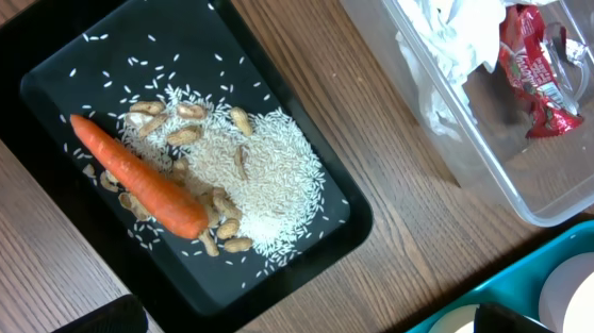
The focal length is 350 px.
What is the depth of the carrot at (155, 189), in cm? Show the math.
Physical size ≈ 12.9 cm
Opposite edges: (83, 117), (199, 233)
Size in pixels = sqrt((199 - 83)^2 + (233 - 117)^2) = 164 px
Distance = focal length * physical size / size in pixels = 350 * 12.9 / 164 = 27.5 cm
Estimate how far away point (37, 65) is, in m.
0.268
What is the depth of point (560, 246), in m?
0.313
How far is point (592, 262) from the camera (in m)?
0.286
